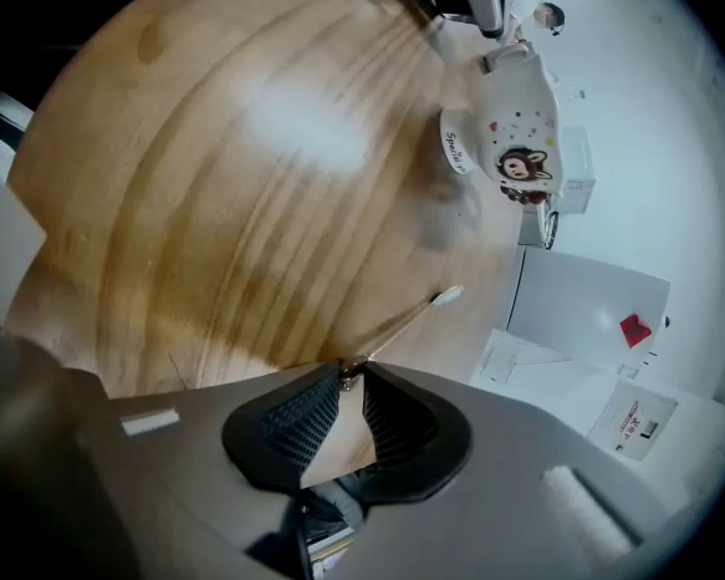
The spot at (410, 318) sits one hundred fifty-six millimetres from the camera.
The spot at (486, 371) sits one thousand three hundred thirteen millimetres from the camera.
The spot at (470, 288) sits two hundred twenty-six millimetres from the camera.
The spot at (292, 163) sits seventy millimetres from the camera.
The spot at (516, 183) sits one hundred three millimetres from the camera.
The spot at (350, 223) sits ninety-seven millimetres from the camera.
In the real scene, the spot at (410, 318) and the spot at (292, 163) are separated by one hundred thirty-eight millimetres, point to point.
